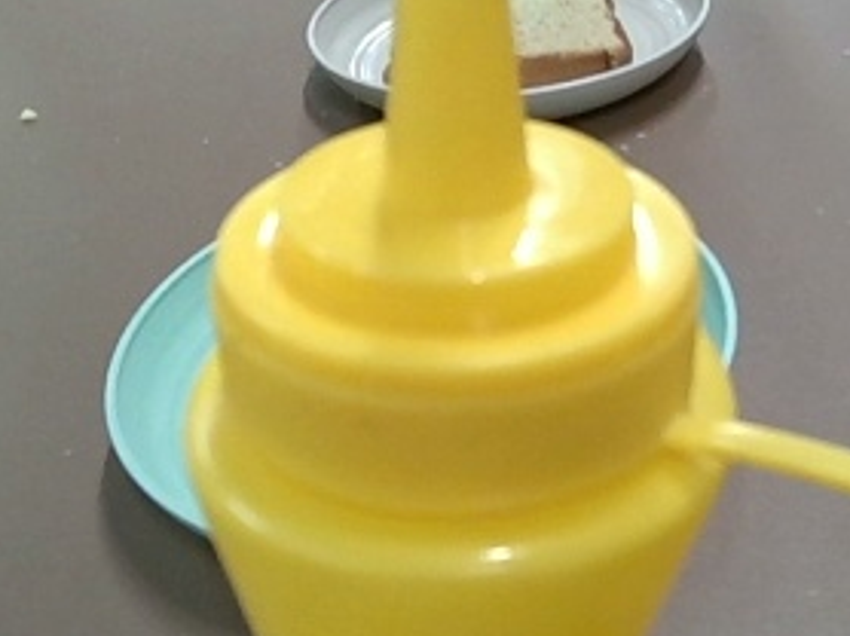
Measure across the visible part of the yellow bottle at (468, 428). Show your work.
Actual span ≈ 3.8 cm
Edge pixels: (218, 323), (700, 527)
Span in pixels = √((700 - 218)² + (527 - 323)²) = 523 px
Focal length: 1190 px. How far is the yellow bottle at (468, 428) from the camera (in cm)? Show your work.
Distance from the camera = focal length · actual span / span in pixels = 1190 · 3.8 / 523 = 8.6 cm
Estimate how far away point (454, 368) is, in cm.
7.7
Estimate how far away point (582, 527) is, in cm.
8.1
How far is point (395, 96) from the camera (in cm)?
8.2
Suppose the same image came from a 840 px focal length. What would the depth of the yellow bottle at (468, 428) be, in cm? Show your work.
Distance from the camera = focal length · actual span / span in pixels = 840 · 3.8 / 523 = 6.1 cm
